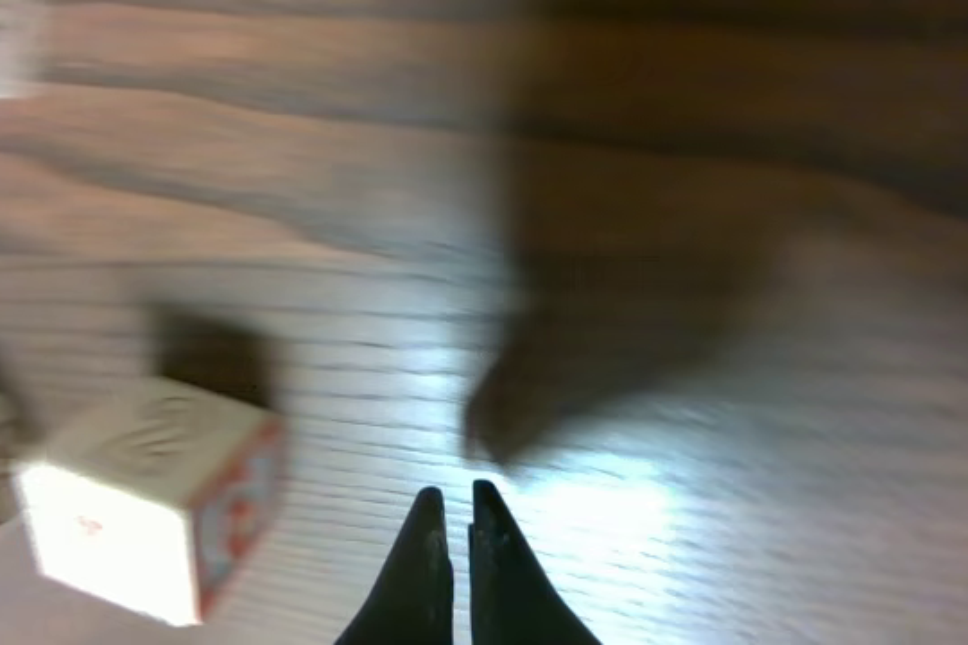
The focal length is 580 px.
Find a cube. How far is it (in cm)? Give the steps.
Location: (149, 484)
Edges: (37, 451), (261, 533)
Size in pixels = sqrt((261 - 37)^2 + (533 - 451)^2) = 239 px
Real size ≈ 4.0 cm
Depth = focal length * real size / size in pixels = 580 * 4.0 / 239 = 9.7 cm
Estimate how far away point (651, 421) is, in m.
0.092
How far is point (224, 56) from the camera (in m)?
0.088
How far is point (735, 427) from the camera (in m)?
0.088
